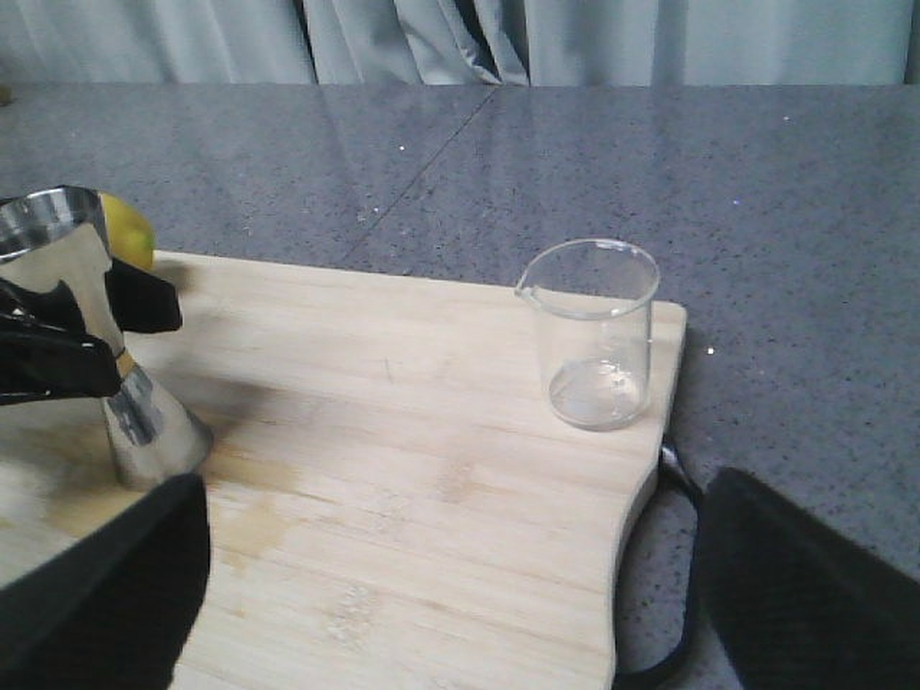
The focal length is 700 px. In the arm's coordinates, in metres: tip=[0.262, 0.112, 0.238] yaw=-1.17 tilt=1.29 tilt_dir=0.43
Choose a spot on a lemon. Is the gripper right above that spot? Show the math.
Lemon: pixel (132, 237)
Going straight down, the gripper lands: below the image
Gap right in the image ≈ -0.184 m
Gap up in the image ≈ 0.261 m
Image right, in the arm's axes = (cos(yaw), sin(yaw)) = (cos(-1.17), sin(-1.17)) = (0.390, -0.921)
Image up, in the arm's axes = (-sin(yaw), cos(yaw)) = (0.921, 0.390)
Move = gap right * image right + gap up * image up = -0.184 * (0.390, -0.921) + 0.261 * (0.921, 0.390) = (0.169, 0.271) m
New position = tip + move = (0.262, 0.112) + (0.169, 0.271) = (0.431, 0.383) m
Distance to move = sqrt(0.169^2 + 0.271^2) = 0.319 m
Lined up (within 0.02 m)? 0.319 >= 0.02, so no
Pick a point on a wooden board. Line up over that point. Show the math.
Wooden board: pixel (417, 528)
Going straight down, the gripper lands: below the image
Gap right in the image ≈ -0.031 m
Gap up in the image ≈ 0.085 m
Image right, in the arm's axes = (cos(yaw), sin(yaw)) = (cos(-1.17), sin(-1.17)) = (0.390, -0.921)
Image up, in the arm's axes = (-sin(yaw), cos(yaw)) = (0.921, 0.390)
Move = gap right * image right + gap up * image up = -0.031 * (0.390, -0.921) + 0.085 * (0.921, 0.390) = (0.066, 0.062) m
New position = tip + move = (0.262, 0.112) + (0.066, 0.062) = (0.328, 0.174) m
Distance to move = sqrt(0.066^2 + 0.062^2) = 0.091 m
Lined up already (within 0.02 m)? 0.091 >= 0.02, so no
